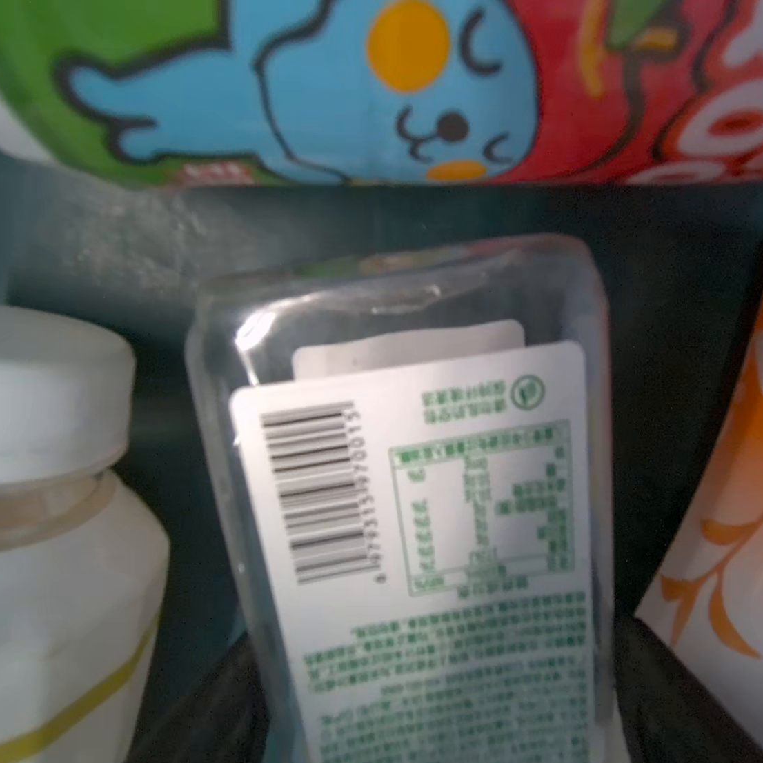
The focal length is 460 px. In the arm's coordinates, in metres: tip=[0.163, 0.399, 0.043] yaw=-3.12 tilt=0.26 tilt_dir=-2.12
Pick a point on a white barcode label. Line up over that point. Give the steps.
White barcode label: pixel (417, 472)
Where the gripper would land: (431, 650)
Offset right in the picture ≈ -0.003 m
Offset up in the picture ≈ 0.043 m
Picture right, in the arm's axes = (cos(yaw), sin(yaw)) = (cos(-3.12), sin(-3.12)) = (-1.000, -0.022)
Picture up, in the arm's axes = (-sin(yaw), cos(yaw)) = (0.022, -1.000)
Move = offset right × picture right + offset up × picture up = -0.003 × (-1.000, -0.022) + 0.043 × (0.022, -1.000) = (0.004, -0.043) m
Target = tip + move = (0.163, 0.399) + (0.004, -0.043) = (0.167, 0.356) m
Distance to move = √(0.004² + (-0.043)²) = 0.043 m
Lined up already (within 0.02 m)? 0.043 ≥ 0.02, so no
